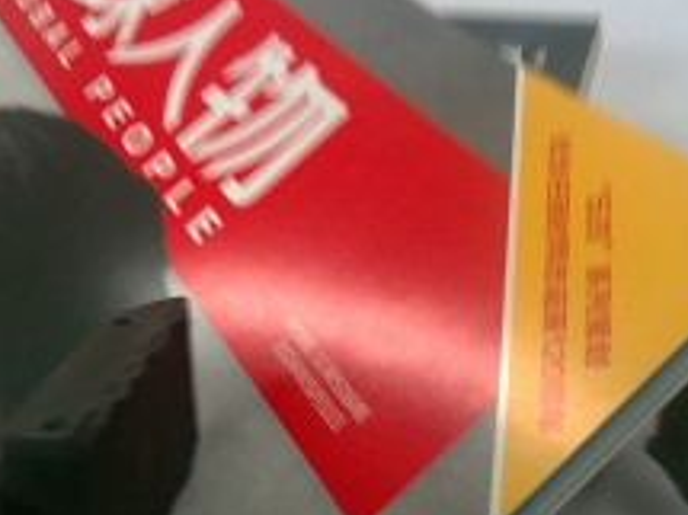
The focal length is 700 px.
The z-distance from the camera to the spot at (472, 247) is 11 cm.
Looking through the camera, the spot at (388, 203) is about 12 cm away.
distance from the spot at (251, 398) to the spot at (504, 87) is roughly 7 cm
Seen from the camera, the spot at (331, 446) lies at a depth of 11 cm.
